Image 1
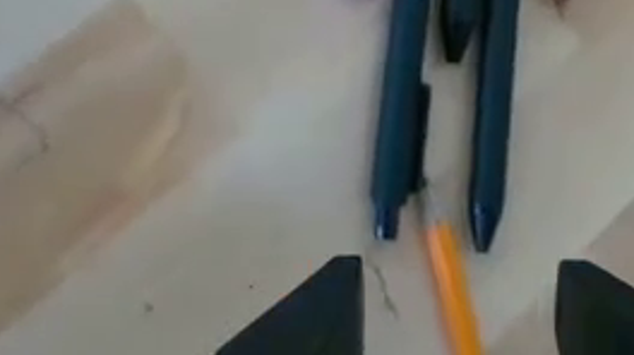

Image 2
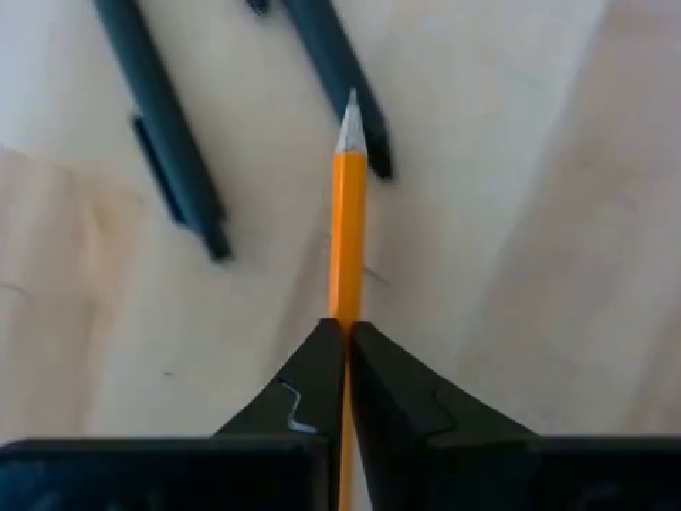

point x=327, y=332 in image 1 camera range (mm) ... 80
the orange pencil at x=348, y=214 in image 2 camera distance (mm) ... 108
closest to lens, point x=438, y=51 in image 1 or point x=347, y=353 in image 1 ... point x=347, y=353 in image 1
